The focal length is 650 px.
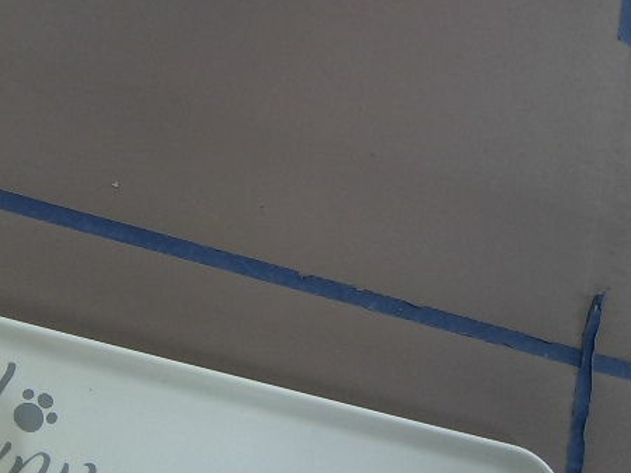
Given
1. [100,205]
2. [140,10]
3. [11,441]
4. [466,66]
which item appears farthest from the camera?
[466,66]

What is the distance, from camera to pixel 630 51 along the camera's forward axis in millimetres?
420

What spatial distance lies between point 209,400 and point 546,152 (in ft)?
0.794

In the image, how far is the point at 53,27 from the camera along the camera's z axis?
357 millimetres

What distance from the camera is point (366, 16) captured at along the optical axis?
393 mm

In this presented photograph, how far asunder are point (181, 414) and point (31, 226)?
12.3 centimetres

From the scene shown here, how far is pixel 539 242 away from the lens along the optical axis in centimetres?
38.0

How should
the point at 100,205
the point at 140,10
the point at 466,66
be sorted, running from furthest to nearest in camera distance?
the point at 466,66 → the point at 140,10 → the point at 100,205

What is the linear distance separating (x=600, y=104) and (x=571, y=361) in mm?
161

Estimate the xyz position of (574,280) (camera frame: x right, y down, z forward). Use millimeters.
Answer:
(148, 25, 379)

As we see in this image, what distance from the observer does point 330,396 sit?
34.0 cm

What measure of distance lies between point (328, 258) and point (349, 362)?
2.21 inches

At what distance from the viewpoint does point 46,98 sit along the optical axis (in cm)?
34.8

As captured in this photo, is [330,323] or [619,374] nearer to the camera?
[330,323]

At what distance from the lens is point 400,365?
0.350 meters

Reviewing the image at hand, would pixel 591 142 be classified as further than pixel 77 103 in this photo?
Yes

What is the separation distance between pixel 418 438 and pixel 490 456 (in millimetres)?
39

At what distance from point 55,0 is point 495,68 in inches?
10.34

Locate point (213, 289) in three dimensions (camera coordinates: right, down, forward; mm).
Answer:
(-53, 28, 342)

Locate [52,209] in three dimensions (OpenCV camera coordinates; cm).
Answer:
(-13.7, -1.4, 33.6)

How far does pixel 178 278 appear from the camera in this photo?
340 millimetres

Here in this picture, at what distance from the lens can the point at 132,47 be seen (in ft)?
1.190

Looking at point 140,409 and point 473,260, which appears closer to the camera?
point 140,409
